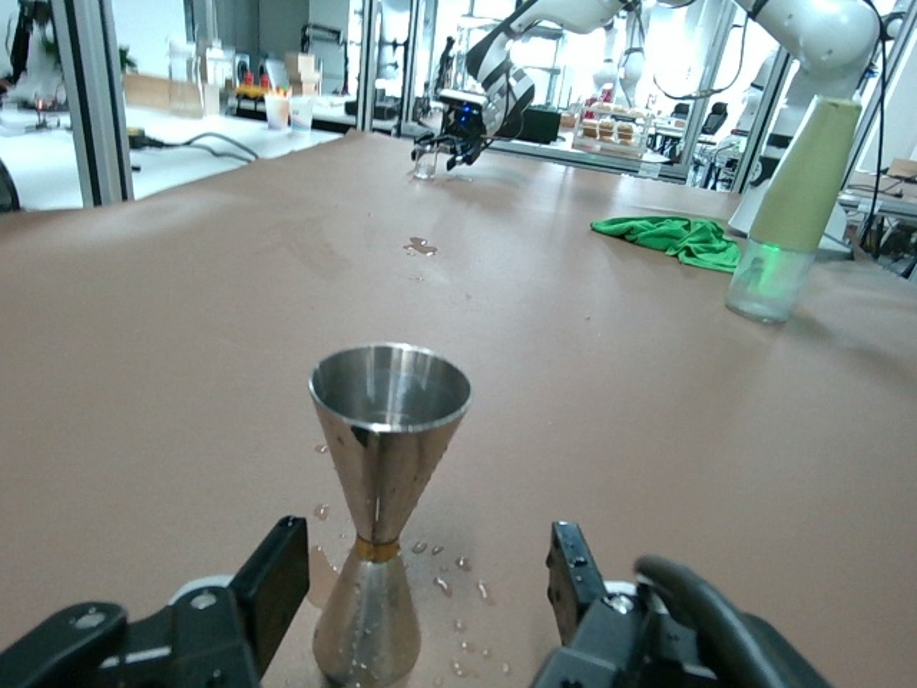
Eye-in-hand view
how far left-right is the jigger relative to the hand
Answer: 0.5 in left
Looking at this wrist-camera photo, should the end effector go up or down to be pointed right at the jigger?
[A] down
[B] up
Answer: B
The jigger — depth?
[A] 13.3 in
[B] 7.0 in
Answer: B
